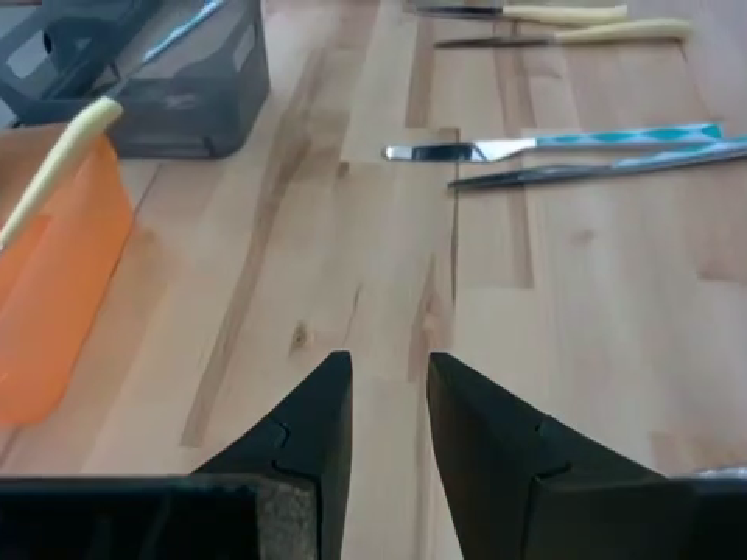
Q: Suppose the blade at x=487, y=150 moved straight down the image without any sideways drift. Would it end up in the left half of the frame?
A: no
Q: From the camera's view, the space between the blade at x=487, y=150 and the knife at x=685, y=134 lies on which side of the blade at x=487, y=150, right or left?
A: right
